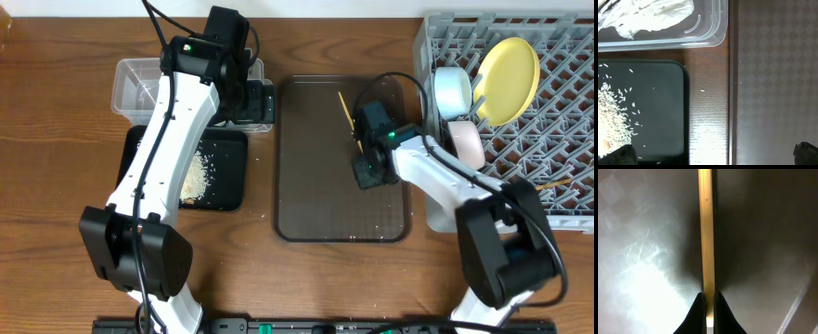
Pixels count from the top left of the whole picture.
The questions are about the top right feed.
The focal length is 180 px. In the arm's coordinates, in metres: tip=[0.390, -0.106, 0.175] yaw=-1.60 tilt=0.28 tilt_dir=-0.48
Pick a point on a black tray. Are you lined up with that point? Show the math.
Black tray: at (663, 88)
Where the gripper would land: (698, 86)
Gap right in the picture ≈ -0.051 m
Gap up in the picture ≈ -0.002 m
Picture right, in the arm's axes = (cos(yaw), sin(yaw)) = (cos(-1.60), sin(-1.60)) = (-0.029, -1.000)
Picture up, in the arm's axes = (-sin(yaw), cos(yaw)) = (1.000, -0.029)
Move = gap right * picture right + gap up * picture up = -0.051 * (-0.029, -1.000) + (-0.002) * (1.000, -0.029) = (-0.001, 0.051) m
Target = tip + move = (0.390, -0.106) + (-0.001, 0.051) = (0.389, -0.055) m
Distance to move = sqrt((-0.001)^2 + 0.051^2) = 0.051 m
Lined up (within 0.02 m)? 0.051 >= 0.02, so no
